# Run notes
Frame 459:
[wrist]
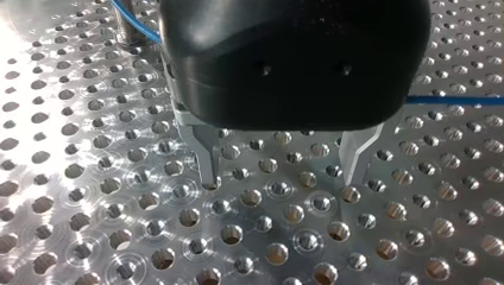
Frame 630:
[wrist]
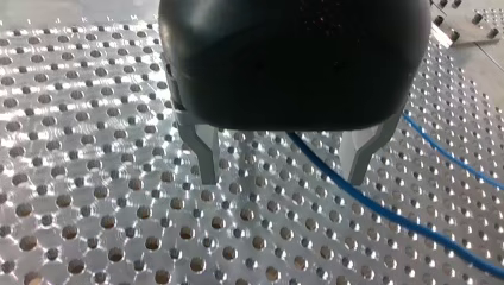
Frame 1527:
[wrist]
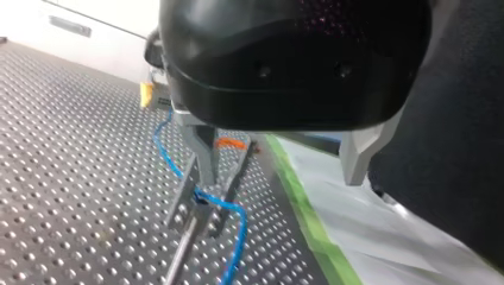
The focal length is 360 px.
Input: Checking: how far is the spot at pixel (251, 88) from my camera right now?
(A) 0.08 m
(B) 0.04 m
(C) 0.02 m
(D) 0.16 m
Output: A
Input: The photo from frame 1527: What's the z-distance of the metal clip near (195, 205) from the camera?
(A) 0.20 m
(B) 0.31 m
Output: A
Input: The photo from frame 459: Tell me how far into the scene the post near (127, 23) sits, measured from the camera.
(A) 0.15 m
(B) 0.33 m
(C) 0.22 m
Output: C
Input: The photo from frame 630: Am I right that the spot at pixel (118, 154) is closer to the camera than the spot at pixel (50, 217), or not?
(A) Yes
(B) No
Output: B
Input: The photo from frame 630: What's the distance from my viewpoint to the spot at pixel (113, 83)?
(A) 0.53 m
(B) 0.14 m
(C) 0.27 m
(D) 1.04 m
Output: C
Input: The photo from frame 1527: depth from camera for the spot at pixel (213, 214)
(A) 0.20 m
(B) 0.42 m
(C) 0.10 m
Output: A
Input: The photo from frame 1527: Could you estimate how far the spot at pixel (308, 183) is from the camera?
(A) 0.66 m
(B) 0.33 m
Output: A
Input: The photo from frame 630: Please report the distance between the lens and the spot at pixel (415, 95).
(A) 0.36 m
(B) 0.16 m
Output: A
